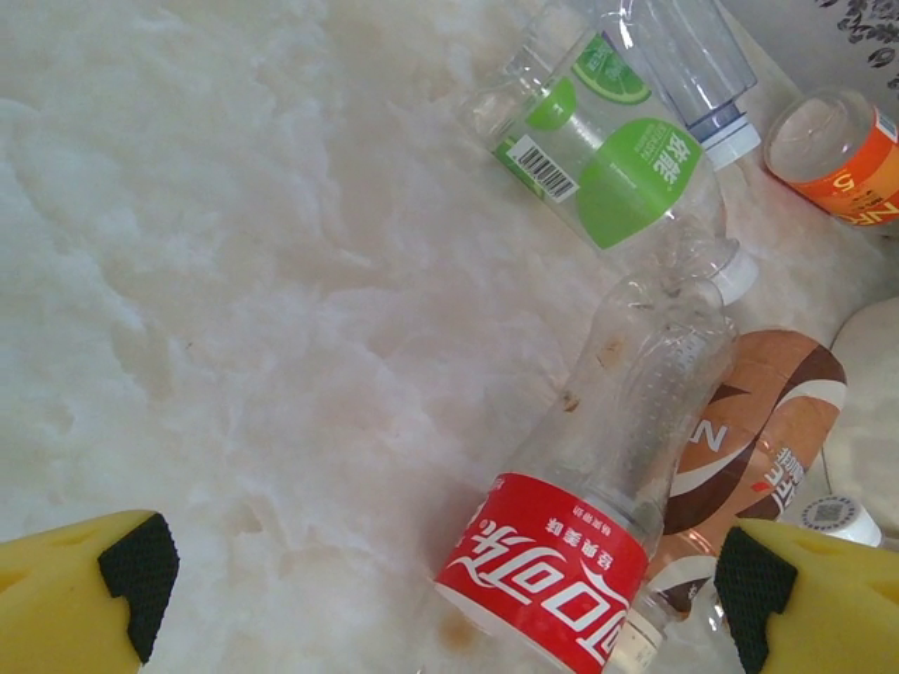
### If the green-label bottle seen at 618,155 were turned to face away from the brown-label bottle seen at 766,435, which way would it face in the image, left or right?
left

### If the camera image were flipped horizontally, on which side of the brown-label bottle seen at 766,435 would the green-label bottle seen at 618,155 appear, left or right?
right

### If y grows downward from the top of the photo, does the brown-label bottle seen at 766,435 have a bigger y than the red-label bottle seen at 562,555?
no

